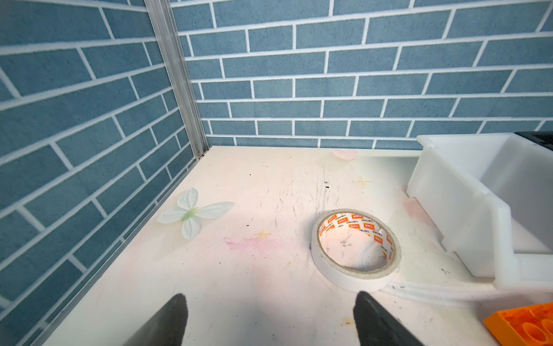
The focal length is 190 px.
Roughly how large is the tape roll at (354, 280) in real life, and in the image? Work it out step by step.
Actual size ≈ 9.3 cm
Edges: (333, 283), (374, 217)
Apparent size = √((374 − 333)² + (283 − 217)²) = 78 px
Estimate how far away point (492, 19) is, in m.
0.30
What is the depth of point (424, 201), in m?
0.27
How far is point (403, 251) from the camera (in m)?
0.23
